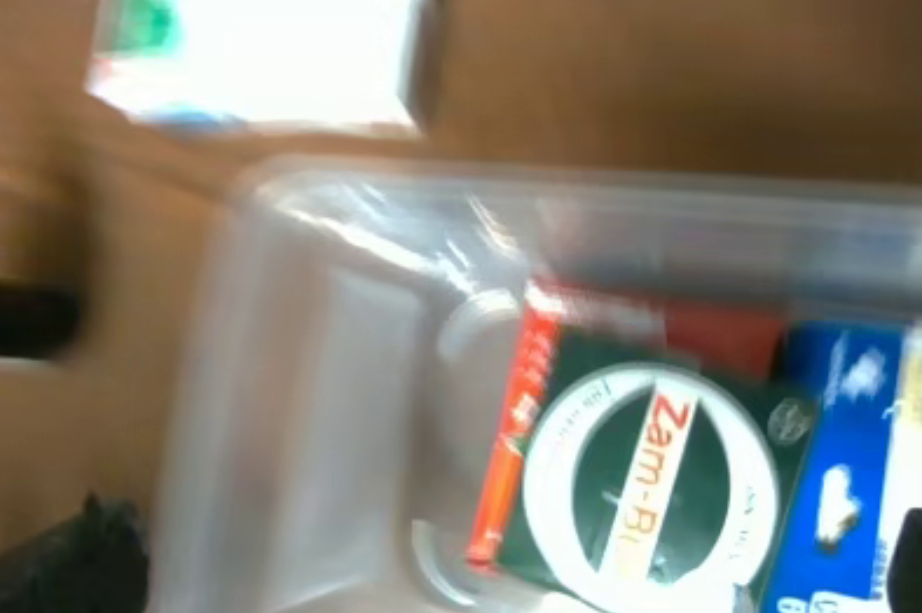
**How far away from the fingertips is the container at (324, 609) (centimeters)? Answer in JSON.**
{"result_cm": 20}

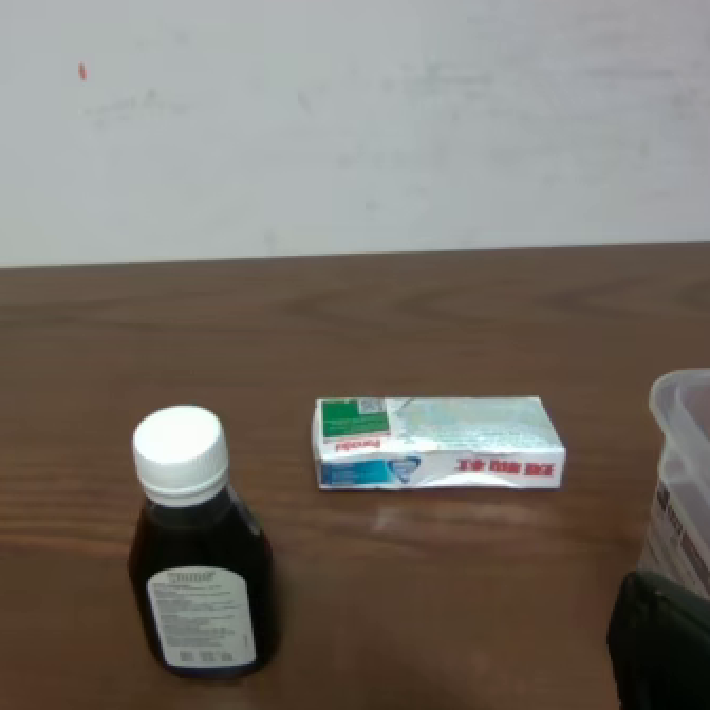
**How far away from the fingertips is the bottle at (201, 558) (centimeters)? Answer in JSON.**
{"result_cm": 14}

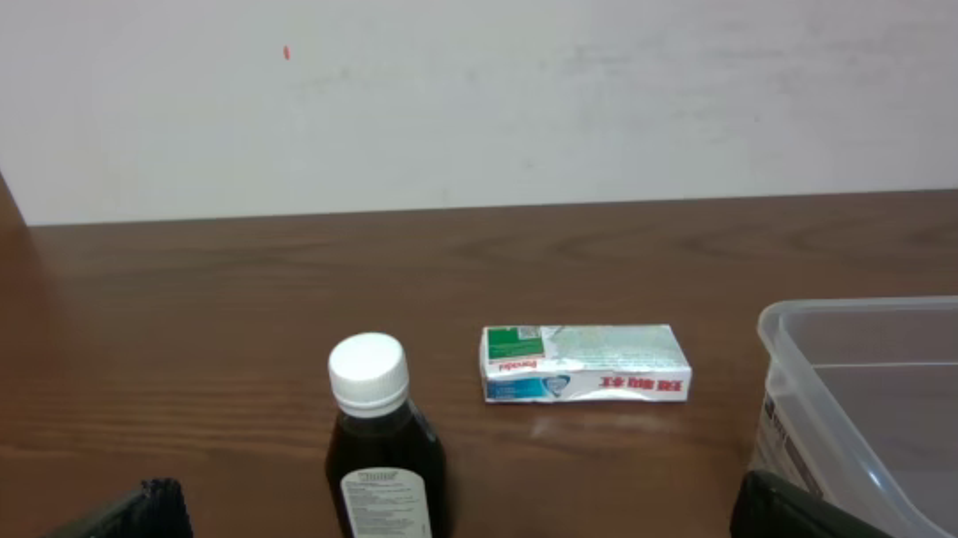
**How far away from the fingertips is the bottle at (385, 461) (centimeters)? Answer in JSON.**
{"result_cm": 14}

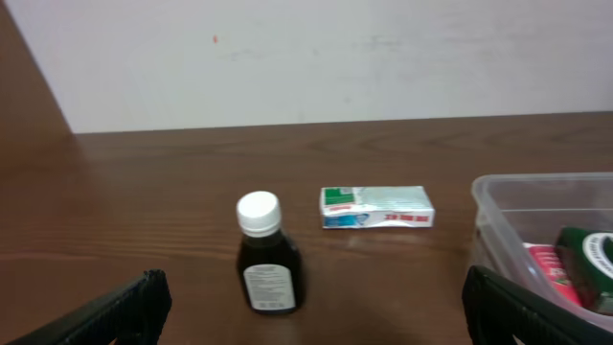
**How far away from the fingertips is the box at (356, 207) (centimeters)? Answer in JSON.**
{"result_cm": 25}

